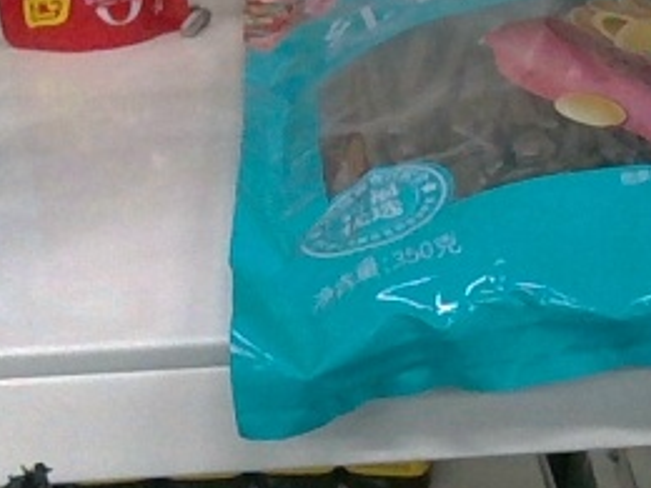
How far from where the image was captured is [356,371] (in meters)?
0.23

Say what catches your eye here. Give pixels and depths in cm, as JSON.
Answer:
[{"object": "teal bag", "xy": [629, 188], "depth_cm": 24.9}]

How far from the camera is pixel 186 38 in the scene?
0.53 meters

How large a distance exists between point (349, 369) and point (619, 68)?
145 millimetres

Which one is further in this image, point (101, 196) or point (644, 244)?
point (101, 196)

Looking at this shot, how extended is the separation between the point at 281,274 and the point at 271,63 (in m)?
0.18

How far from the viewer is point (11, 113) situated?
0.43 metres

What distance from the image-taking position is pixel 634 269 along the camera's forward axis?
233 mm

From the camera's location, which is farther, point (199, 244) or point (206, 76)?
point (206, 76)

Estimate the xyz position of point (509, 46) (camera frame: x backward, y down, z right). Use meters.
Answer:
(-0.338, -0.066, 0.062)

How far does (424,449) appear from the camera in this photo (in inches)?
10.12

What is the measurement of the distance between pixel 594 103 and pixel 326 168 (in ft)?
0.27

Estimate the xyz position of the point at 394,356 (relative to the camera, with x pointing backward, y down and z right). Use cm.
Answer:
(-23.5, 2.7, 1.6)

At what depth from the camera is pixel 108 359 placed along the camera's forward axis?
266mm

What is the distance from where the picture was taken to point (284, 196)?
307mm

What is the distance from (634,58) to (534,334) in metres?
0.14

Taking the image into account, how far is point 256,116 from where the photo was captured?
36.8cm

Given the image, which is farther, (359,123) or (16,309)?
(359,123)
